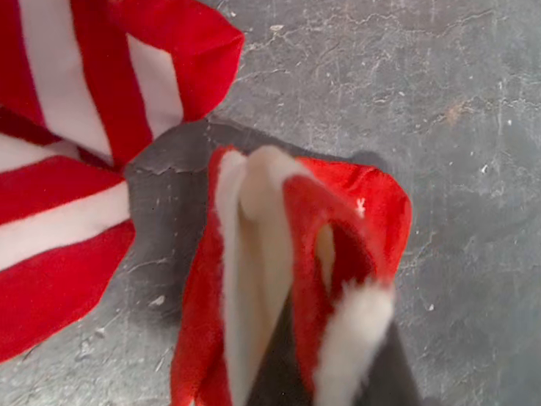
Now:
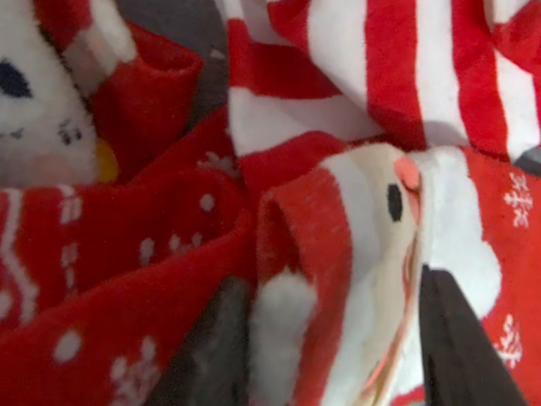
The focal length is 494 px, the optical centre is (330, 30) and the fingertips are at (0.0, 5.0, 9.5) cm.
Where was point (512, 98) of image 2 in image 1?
[147, 73]
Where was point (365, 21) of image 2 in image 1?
out of view
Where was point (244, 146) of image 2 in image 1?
out of view
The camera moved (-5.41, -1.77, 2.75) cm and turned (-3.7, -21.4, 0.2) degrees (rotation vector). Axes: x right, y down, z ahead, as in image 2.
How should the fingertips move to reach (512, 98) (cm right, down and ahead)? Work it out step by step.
Match in image 1: (147, 73)
Lens distortion: small
Corrected for the turn = (147, 73) rotated by (3.7, 21.4, -0.2) degrees = (340, 39)
Parallax in x = 340 − 512 = -172 px
Pixels from centre = 340 − 330 = 10 px
Depth = (focal length × move right − pixels from centre × move ahead) ÷ parallax = (494 × (-5.41) − 10 × 2.75) ÷ (-172) = (-2672.54 − 27.5) ÷ (-172) = -2700.04 ÷ (-172) = 15.7 cm
Right of the camera ≈ 5.8 cm
Down from the camera ≈ 2.0 cm
From the fingertips = (right, down, depth) − fingertips = (5.8, 2.0, 15.7) − (0.0, 5.0, 9.5) = (5.8, -3.0, 6.2) cm
Between the fingers? no
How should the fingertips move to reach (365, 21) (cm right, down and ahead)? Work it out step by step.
Match in image 1: out of view, so can't triangulate
Estimated depth ≈ 12.4 cm
Right of the camera = (x − centre x) × depth ÷ focal length = (365 − 330) × 12.4 ÷ 494 = 0.9 cm
Down from the camera = (y − centre y) × depth ÷ focal length = (21 − 30) × 12.4 ÷ 494 = -0.2 cm
From the fingertips = (right, down, depth) − fingertips = (0.9, -0.2, 12.4) − (0.0, 5.0, 9.5) = (0.9, -5.2, 2.9) cm
Between the fingers? no
